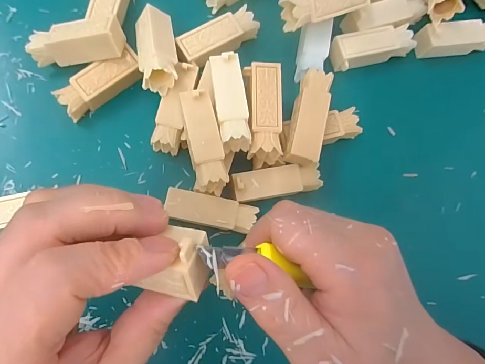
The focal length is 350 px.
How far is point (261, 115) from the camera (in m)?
0.224
